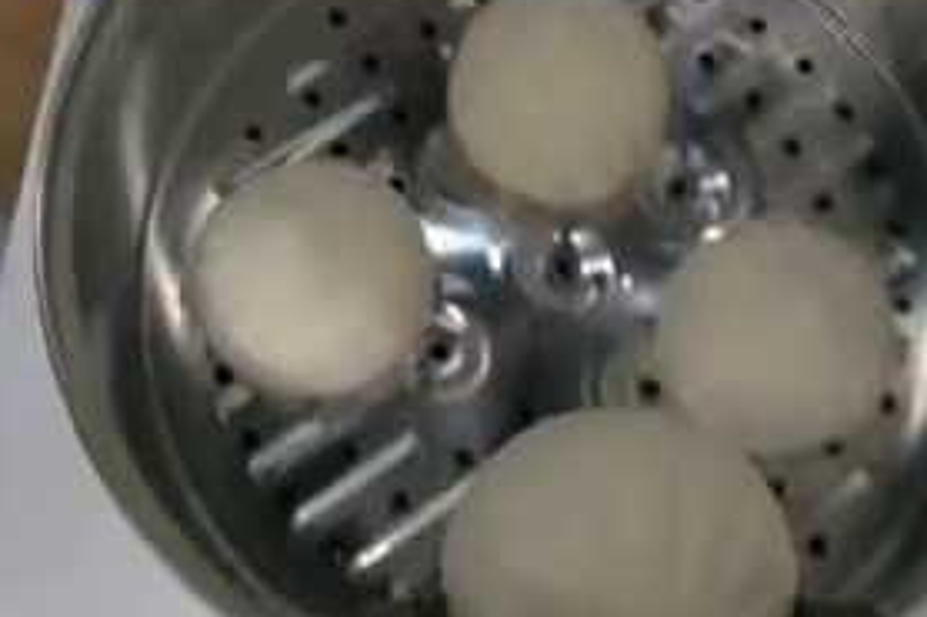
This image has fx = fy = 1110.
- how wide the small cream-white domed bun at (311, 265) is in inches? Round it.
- Roughly 3 inches
